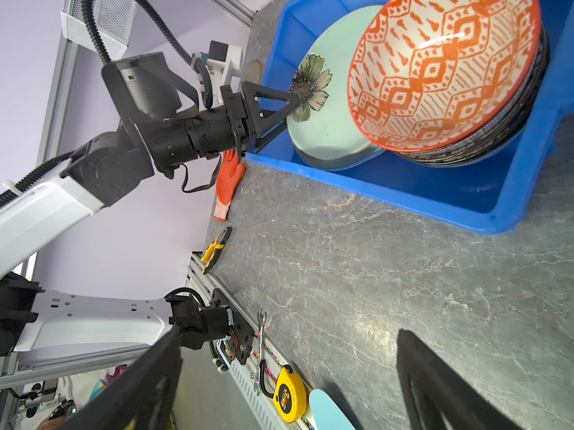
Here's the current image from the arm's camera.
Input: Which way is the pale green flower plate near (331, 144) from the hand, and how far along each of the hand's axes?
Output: right 6.4 centimetres, then up 0.7 centimetres, then forward 27.8 centimetres
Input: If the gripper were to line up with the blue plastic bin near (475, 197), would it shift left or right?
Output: right
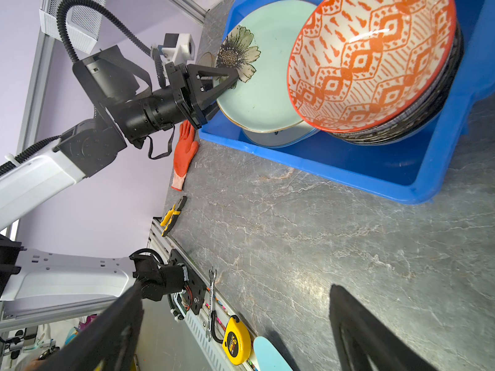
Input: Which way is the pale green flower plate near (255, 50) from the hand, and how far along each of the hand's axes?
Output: right 3.6 centimetres, then up 10.8 centimetres, then forward 31.7 centimetres
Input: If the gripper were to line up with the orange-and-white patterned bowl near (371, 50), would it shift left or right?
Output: right
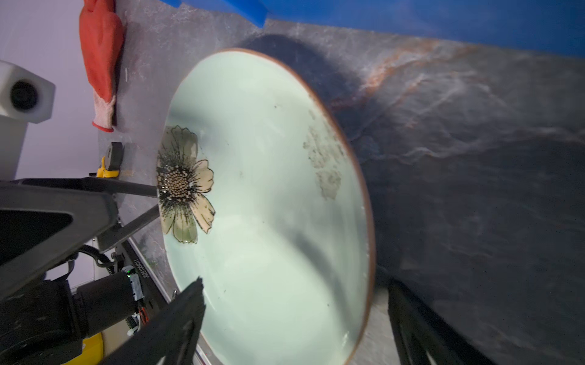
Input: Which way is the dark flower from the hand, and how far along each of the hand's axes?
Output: left 9.8 centimetres, then up 0.6 centimetres, then forward 10.4 centimetres
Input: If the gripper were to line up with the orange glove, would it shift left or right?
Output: left
